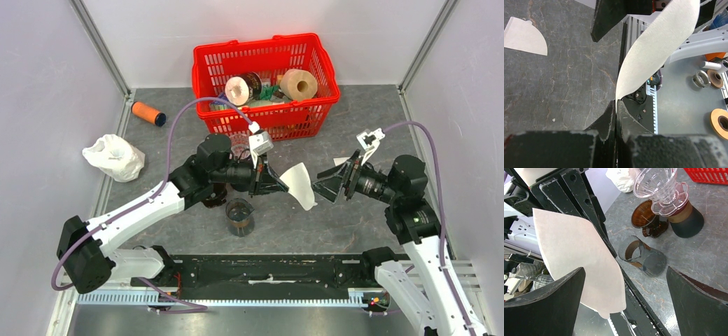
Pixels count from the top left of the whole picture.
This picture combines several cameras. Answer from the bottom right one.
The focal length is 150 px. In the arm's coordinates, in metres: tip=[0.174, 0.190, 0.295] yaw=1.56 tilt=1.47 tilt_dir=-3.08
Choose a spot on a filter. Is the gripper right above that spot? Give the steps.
Filter: at (581, 255)
Spot straight below the gripper: (704, 311)
Offset right in the image ≈ -0.032 m
Offset up in the image ≈ 0.014 m
Image right, in the arm's axes = (cos(yaw), sin(yaw)) = (cos(1.56), sin(1.56)) = (0.011, 1.000)
Image up, in the arm's axes = (-sin(yaw), cos(yaw)) = (-1.000, 0.011)
Move = offset right × image right + offset up × image up = -0.032 × (0.011, 1.000) + 0.014 × (-1.000, 0.011) = (-0.014, -0.032) m
New position = tip + move = (0.174, 0.190) + (-0.014, -0.032) = (0.160, 0.158) m
Length of the move = √((-0.014)² + (-0.032)²) = 0.035 m
Lined up (within 0.02 m)? 0.035 ≥ 0.02, so no
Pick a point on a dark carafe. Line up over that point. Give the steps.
Dark carafe: at (687, 222)
Spot straight below the gripper: (704, 311)
Offset right in the image ≈ 0.031 m, after correcting for the viewing angle (in raw pixels, the point is left of the landing spot)
Offset up in the image ≈ 0.208 m
Image right, in the arm's axes = (cos(yaw), sin(yaw)) = (cos(1.56), sin(1.56)) = (0.011, 1.000)
Image up, in the arm's axes = (-sin(yaw), cos(yaw)) = (-1.000, 0.011)
Move = offset right × image right + offset up × image up = 0.031 × (0.011, 1.000) + 0.208 × (-1.000, 0.011) = (-0.208, 0.033) m
New position = tip + move = (0.174, 0.190) + (-0.208, 0.033) = (-0.034, 0.223) m
Length of the move = √((-0.208)² + 0.033²) = 0.211 m
Lined up to begin with (within 0.02 m)? 0.211 ≥ 0.02, so no
